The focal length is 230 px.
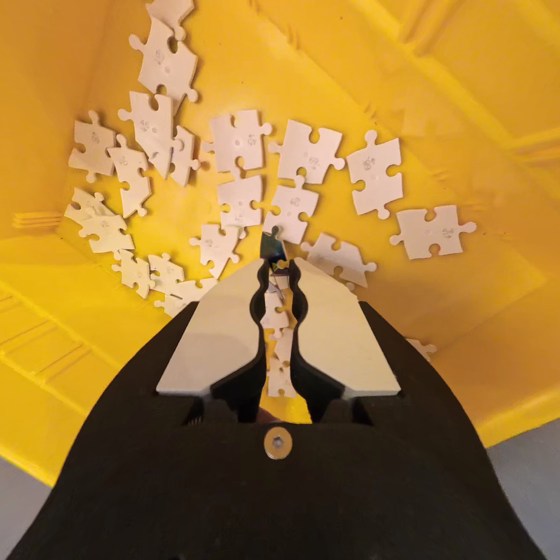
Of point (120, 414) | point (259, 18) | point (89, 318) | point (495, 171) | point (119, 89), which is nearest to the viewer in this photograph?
point (120, 414)

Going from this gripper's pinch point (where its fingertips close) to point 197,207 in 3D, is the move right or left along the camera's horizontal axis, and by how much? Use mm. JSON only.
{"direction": "left", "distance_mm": 52}

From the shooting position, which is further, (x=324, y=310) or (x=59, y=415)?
(x=59, y=415)

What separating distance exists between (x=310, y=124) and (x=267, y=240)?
2.50 inches

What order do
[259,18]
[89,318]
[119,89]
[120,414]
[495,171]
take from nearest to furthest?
[120,414], [495,171], [259,18], [119,89], [89,318]

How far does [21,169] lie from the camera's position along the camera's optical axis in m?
0.132

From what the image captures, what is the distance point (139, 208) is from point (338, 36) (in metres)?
0.136

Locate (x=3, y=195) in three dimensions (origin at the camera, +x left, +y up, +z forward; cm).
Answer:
(15.8, 4.8, 13.4)

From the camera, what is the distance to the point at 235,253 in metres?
0.154

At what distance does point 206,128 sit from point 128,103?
4.7cm

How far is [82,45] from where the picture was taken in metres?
0.118

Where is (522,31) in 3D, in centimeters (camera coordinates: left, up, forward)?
(-4.9, 5.0, 4.7)

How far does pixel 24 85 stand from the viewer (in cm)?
11.1

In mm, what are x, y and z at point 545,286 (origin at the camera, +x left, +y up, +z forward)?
(-140, -3, 124)

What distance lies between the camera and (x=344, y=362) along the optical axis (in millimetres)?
70

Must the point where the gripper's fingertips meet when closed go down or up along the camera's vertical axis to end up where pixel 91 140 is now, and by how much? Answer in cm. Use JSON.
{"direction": "up", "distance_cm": 7.3}

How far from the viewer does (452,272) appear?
0.438 feet

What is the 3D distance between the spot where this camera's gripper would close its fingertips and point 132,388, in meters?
0.097

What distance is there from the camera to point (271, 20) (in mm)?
106

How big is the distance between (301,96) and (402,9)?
0.206 feet

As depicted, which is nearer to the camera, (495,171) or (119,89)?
(495,171)

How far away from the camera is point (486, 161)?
0.085m

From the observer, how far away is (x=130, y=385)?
64 mm

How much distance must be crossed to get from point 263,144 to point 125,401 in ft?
0.420

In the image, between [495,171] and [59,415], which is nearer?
[495,171]

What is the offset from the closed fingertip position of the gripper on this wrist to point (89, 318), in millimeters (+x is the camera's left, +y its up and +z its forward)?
(122, -35, 7)

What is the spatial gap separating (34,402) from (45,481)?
0.112 ft
